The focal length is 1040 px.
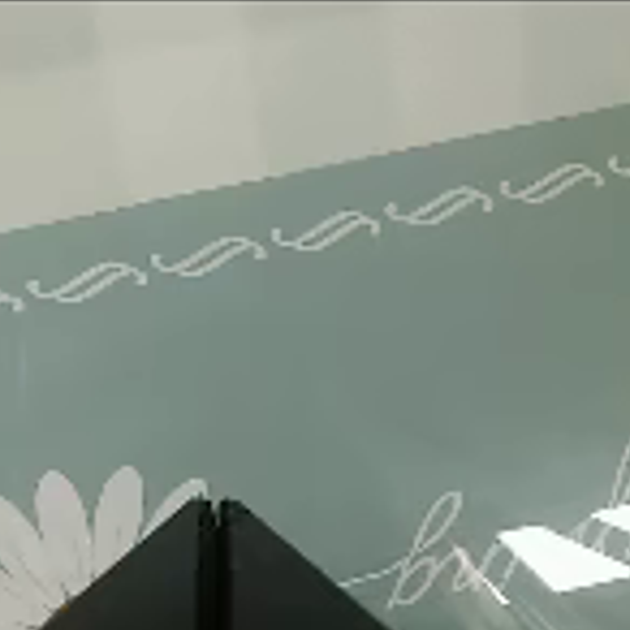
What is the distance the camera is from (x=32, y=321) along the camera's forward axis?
0.934 ft

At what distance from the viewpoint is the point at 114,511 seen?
30.4 cm

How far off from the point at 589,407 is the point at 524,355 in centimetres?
3.1

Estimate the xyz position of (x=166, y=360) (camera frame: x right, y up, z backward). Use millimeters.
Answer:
(-43, -13, -298)

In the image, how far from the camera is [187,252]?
0.292 metres

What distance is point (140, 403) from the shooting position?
0.299 meters

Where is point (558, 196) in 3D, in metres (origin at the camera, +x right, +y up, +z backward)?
(0.073, 0.035, -0.319)

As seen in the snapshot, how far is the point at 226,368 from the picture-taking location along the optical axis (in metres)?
0.304

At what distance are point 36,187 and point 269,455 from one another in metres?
0.105

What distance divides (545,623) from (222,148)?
7.73 inches

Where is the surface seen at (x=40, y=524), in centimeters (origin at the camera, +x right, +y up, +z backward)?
(-8.1, -6.2, -29.8)

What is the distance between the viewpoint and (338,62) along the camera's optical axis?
0.956 ft

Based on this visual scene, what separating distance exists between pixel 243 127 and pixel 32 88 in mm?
58

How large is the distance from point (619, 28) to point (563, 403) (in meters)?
0.114

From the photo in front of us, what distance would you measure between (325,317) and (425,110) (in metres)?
0.065

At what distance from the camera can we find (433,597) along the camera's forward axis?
0.341 m

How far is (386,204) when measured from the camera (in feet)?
1.001

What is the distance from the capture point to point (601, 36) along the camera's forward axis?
31.0cm
